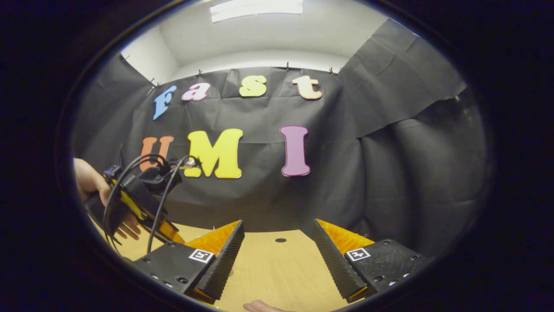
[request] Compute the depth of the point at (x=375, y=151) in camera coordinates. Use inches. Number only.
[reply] 23.5
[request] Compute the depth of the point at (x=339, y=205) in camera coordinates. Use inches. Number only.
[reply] 26.4
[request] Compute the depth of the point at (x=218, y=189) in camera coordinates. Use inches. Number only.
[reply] 26.0
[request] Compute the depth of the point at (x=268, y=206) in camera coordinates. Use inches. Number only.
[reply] 26.6
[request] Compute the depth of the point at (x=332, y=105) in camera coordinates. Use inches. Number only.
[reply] 32.2
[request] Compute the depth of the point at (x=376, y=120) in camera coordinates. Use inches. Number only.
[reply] 22.2
